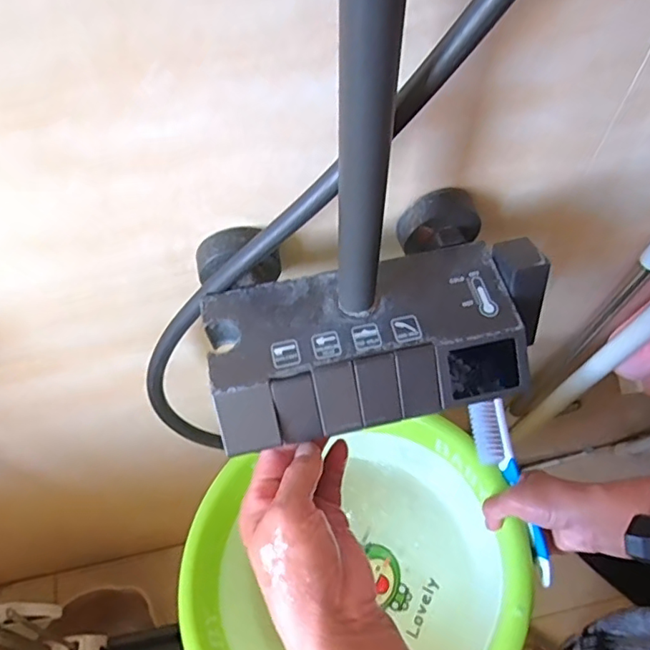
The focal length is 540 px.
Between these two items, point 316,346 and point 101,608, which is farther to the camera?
point 101,608

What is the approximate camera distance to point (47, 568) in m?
1.125

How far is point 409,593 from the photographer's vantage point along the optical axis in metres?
0.624

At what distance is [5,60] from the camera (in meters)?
0.239

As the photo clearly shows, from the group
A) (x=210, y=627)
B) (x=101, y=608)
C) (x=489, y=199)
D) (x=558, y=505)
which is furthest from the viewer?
(x=101, y=608)

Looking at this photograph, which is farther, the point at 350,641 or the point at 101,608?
the point at 101,608

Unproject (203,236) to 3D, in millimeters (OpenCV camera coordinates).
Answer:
(-85, -62, 374)

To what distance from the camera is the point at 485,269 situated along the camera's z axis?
36.5 cm

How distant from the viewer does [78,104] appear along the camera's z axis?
0.875 feet

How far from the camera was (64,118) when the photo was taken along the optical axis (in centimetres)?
27.1

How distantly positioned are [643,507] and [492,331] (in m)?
0.228

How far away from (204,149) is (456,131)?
0.156 meters

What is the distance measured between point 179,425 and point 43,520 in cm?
60.6

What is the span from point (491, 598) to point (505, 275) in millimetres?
418

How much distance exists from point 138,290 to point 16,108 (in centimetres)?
16.7

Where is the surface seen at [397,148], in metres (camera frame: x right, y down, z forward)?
(0.047, -0.115, 0.350)

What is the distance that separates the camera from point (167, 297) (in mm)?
422

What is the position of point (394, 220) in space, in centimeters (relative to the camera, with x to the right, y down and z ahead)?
(5.2, -7.9, 40.5)

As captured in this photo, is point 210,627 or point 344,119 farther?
point 210,627

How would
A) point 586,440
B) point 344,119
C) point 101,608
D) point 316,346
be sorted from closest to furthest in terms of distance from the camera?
point 344,119 → point 316,346 → point 101,608 → point 586,440

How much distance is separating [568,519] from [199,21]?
1.554ft

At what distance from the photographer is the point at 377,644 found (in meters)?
0.288

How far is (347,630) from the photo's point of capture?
0.929 feet
